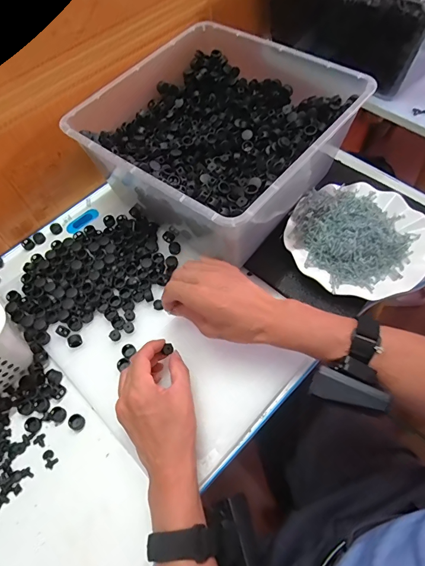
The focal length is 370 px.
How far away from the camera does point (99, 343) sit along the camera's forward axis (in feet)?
1.56

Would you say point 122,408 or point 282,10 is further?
point 282,10

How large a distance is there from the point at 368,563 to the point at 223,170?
48.9 cm

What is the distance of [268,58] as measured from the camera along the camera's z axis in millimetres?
643

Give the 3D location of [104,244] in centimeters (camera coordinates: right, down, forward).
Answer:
(-15.9, -5.6, 54.9)

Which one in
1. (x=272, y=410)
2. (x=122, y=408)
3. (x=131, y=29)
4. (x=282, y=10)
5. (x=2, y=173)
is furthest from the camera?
(x=282, y=10)

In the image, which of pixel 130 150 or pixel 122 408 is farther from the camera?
pixel 130 150

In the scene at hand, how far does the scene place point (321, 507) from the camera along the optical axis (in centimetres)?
47.9

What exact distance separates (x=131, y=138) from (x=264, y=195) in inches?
10.64

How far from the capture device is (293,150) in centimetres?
48.8

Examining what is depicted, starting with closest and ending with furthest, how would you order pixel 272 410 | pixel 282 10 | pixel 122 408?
pixel 122 408
pixel 272 410
pixel 282 10

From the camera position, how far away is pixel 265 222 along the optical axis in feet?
1.71

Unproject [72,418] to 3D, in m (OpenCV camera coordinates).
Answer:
(-0.164, 0.160, 0.440)

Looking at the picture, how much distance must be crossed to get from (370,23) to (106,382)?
1.992ft

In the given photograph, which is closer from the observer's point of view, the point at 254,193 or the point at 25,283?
the point at 254,193

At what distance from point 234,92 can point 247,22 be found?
0.17m

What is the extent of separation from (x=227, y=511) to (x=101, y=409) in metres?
0.18

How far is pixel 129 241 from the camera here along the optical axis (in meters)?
0.55

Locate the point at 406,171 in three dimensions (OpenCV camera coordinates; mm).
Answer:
(643, -368, 1245)

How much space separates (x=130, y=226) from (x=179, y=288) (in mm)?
195

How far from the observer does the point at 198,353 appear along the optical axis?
468mm

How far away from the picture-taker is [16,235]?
0.59 meters

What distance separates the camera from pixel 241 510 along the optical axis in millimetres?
379
